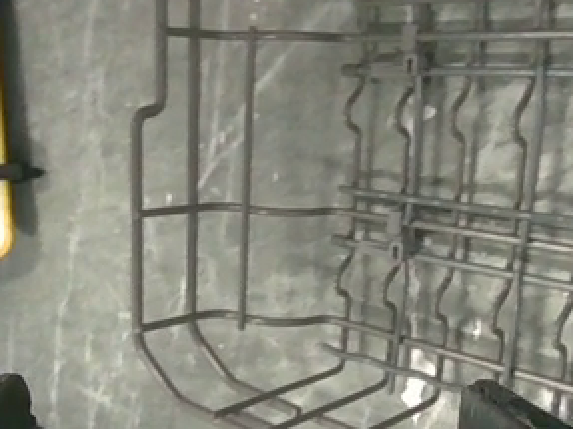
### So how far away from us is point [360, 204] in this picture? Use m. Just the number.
0.404

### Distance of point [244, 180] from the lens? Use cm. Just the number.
45.3

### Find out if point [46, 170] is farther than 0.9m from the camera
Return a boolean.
false

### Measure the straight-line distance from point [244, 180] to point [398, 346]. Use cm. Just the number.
13.3

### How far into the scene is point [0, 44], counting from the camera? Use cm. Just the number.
64.9

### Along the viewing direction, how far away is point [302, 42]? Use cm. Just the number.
42.3

